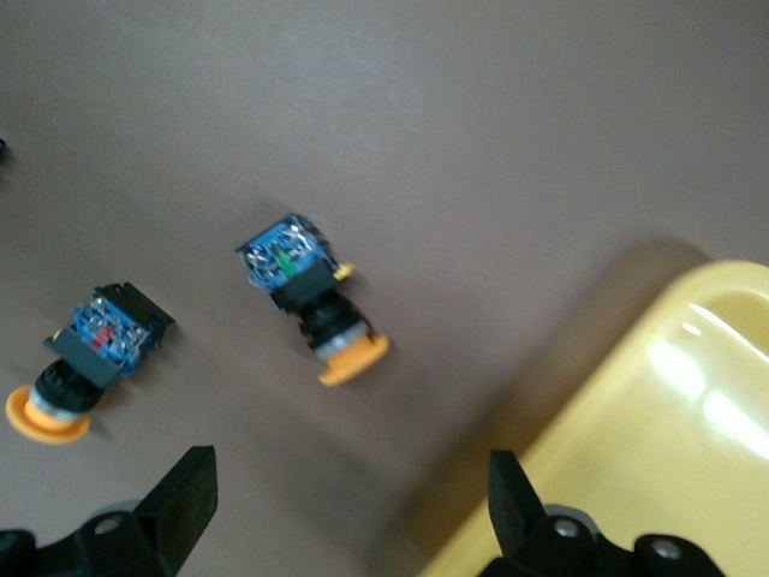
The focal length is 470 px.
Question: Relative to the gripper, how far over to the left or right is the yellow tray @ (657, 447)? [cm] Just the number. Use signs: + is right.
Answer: 15.8

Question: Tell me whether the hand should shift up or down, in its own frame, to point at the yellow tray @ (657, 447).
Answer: down

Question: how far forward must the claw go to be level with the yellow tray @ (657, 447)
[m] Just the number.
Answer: 0.082

